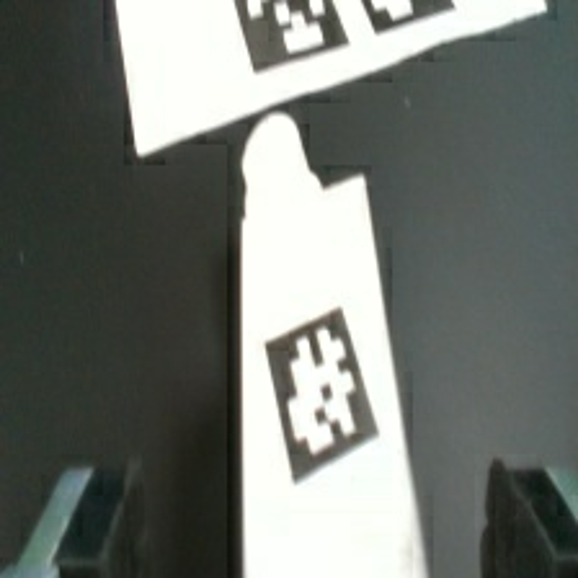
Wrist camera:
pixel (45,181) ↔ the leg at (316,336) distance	4.6 inches.
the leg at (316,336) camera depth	3.6 inches.
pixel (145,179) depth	6.1 inches.
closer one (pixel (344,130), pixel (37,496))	Pixel (37,496).
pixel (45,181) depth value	5.9 inches.
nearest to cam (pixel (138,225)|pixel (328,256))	Pixel (328,256).
